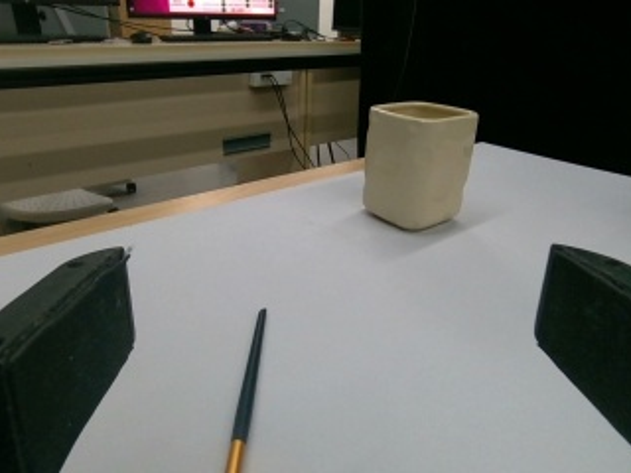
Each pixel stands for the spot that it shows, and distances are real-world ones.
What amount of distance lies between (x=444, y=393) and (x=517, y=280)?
149mm

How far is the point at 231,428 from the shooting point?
0.687 ft

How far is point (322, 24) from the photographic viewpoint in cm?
335.6

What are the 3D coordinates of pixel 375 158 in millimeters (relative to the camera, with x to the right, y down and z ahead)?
(57, -75, 415)

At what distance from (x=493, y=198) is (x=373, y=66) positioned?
3.443ft

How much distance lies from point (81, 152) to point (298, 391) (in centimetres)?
131.5

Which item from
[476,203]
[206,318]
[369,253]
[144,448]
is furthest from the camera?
[476,203]

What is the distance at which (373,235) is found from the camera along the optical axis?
41.1 centimetres

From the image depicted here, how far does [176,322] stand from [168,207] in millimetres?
259

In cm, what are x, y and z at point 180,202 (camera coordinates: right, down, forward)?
(-17.0, -4.3, 52.7)

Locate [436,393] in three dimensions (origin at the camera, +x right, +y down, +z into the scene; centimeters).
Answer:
(6.6, 8.6, 23.7)

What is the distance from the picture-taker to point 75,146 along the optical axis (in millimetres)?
1262

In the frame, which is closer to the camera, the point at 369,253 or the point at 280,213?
the point at 369,253

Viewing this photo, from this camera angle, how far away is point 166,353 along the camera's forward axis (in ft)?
0.833

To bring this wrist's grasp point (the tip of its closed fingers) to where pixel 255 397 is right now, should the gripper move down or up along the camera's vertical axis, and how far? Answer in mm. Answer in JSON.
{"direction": "down", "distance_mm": 79}

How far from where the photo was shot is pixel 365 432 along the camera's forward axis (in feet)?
0.693

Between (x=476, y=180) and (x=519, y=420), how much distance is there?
15.60 inches

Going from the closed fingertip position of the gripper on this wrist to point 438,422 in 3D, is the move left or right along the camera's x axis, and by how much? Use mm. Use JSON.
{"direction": "right", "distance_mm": 60}

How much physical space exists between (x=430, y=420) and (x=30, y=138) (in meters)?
1.352

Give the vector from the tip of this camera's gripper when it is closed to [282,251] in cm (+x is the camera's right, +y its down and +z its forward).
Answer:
(-3.2, 0.6, 26.4)

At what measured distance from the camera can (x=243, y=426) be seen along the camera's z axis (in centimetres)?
20.4

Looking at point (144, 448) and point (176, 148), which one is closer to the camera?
point (144, 448)

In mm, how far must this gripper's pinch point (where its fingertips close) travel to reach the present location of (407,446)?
137

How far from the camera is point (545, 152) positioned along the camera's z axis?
1.055m

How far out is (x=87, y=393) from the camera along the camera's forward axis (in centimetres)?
7.3

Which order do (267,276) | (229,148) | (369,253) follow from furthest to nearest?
(229,148), (369,253), (267,276)

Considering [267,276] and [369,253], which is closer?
[267,276]
